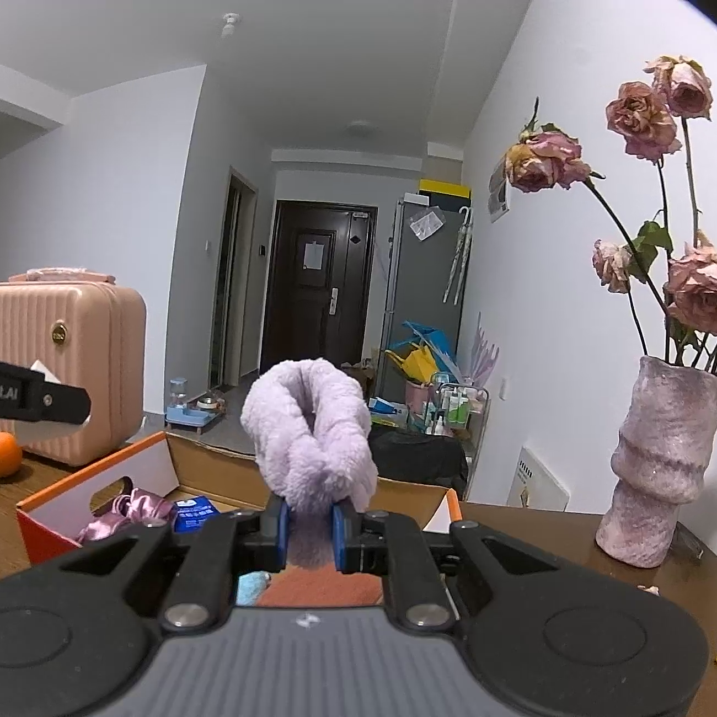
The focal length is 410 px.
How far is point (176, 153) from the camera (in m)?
2.41
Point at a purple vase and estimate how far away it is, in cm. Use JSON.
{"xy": [659, 474], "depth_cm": 32.2}
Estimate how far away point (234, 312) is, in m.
4.00
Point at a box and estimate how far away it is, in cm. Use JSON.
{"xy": [171, 466], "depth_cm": 46.5}
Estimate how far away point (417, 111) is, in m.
2.76
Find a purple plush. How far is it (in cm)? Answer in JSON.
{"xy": [291, 432], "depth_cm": 13.7}
